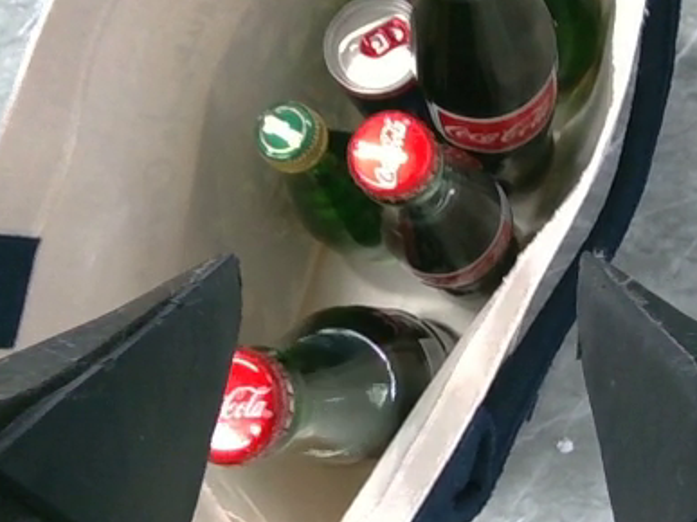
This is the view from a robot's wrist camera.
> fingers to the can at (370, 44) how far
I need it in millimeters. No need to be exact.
Right now, the can at (370, 44) is 217 millimetres from the gripper tips.
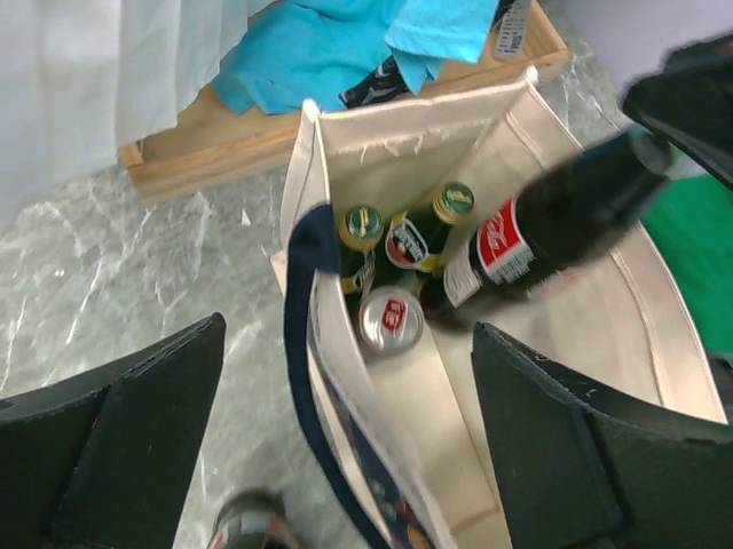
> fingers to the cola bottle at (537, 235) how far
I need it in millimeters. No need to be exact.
Right now, the cola bottle at (537, 235) is 145 millimetres from the gripper tips.
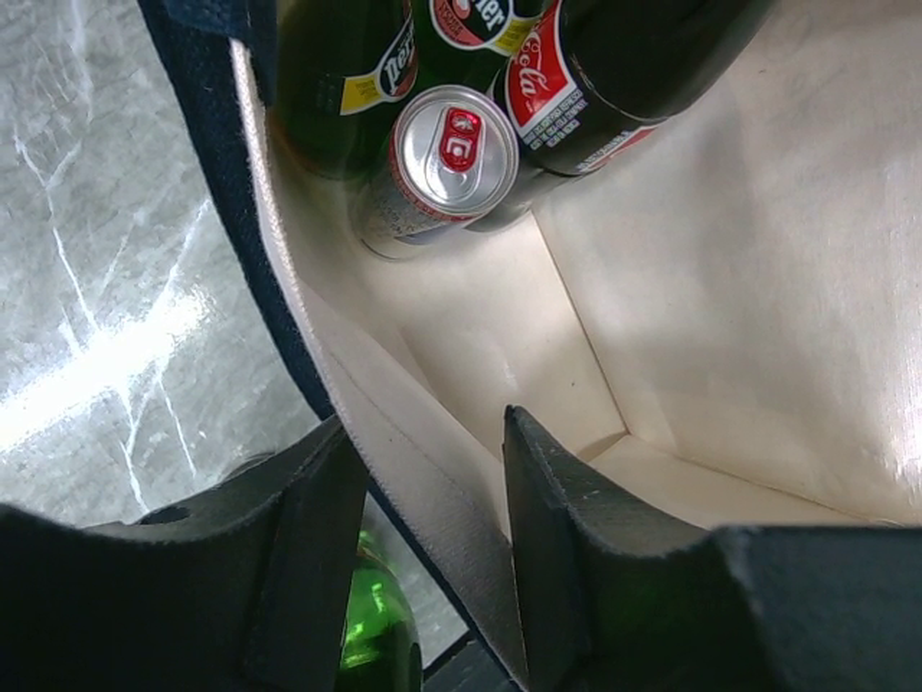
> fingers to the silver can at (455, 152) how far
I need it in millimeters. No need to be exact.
Right now, the silver can at (455, 152) is 120 millimetres from the gripper tips.
